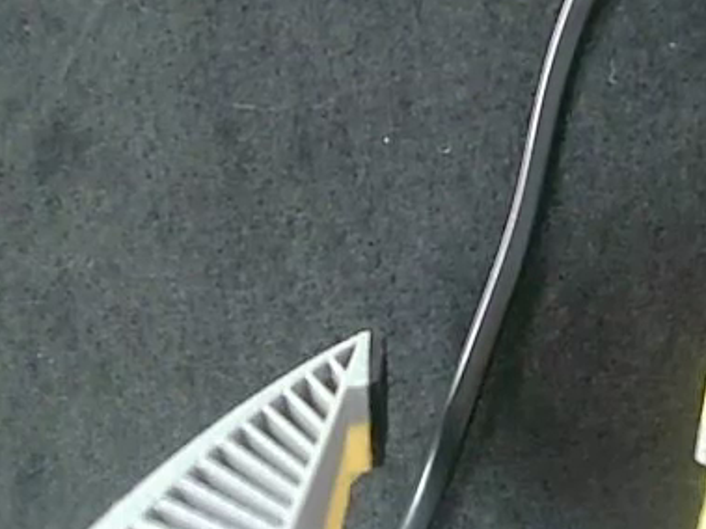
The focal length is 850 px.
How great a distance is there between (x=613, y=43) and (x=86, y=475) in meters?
0.13

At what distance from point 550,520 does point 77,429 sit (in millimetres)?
94

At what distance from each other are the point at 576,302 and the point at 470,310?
1.8 centimetres

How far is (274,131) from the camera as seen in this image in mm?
162

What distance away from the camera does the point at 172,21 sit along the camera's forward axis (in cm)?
17.3

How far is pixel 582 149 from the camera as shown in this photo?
0.460 ft

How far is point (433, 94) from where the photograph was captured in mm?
151

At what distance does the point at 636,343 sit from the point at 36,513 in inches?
4.77

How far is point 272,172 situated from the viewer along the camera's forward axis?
16.2 cm

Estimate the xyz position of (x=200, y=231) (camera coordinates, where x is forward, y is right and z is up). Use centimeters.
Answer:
(16.7, -2.9, 0.6)

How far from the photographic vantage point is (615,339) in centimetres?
13.6

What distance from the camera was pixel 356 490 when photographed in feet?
0.50

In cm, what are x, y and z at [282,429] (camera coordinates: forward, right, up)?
(10.6, -0.9, -2.0)

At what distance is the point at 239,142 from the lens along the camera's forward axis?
16.5cm

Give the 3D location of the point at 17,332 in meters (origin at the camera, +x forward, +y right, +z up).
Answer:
(0.181, -0.068, -0.014)

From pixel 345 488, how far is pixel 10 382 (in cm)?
10.1

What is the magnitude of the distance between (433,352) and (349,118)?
0.151 ft

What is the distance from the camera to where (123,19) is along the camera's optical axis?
0.581 feet
